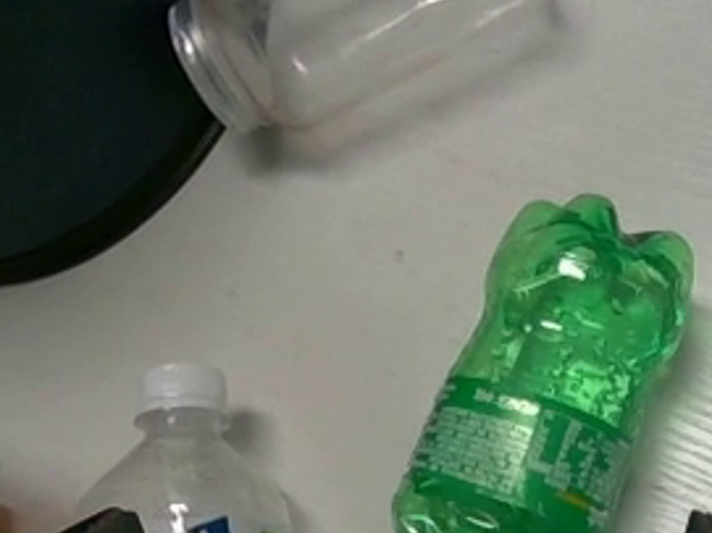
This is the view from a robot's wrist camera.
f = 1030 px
**Question:** Could you tell me how far apart pixel (200,403) and pixel (581,116) really are? Tell me briefly.
**Answer:** Approximately 16.8 cm.

**Question:** Who is nearer to the camera, the green bottle seen at (539,424) or pixel (269,382)? Tell me briefly.
**Answer:** Pretty sure it's the green bottle seen at (539,424).

**Question:** Estimate the distance between the camera and pixel (200,403). Tell me briefly.
**Answer:** The depth is 34.7 cm.

**Question:** Let me check the distance from the green bottle seen at (539,424) to pixel (269,382). Tell me briefly.
**Answer:** Roughly 13.7 cm in a straight line.

**Question:** distance camera pixel (392,103)
Tell me briefly.
**Answer:** It's 41.3 cm away.

**Question:** Distance of pixel (208,22) relative to pixel (311,426)? Tell me briefly.
**Answer:** The distance is about 14.6 cm.

**Question:** Distance of pixel (227,505) relative to pixel (392,103)? Tell me briefly.
**Answer:** I get 17.7 cm.

**Question:** Tell me which of pixel (208,22) and pixel (227,505) sits nearer to the lens. Tell me briefly.
**Answer:** Should be pixel (227,505).

